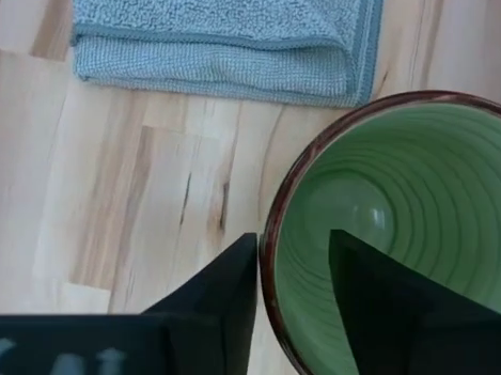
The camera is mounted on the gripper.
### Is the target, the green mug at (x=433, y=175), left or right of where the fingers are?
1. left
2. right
2

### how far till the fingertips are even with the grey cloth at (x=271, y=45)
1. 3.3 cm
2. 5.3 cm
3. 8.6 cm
3

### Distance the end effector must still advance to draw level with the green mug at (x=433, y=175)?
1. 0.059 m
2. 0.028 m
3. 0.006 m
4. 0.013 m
2

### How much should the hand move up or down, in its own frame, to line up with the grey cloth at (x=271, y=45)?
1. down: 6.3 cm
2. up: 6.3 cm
2

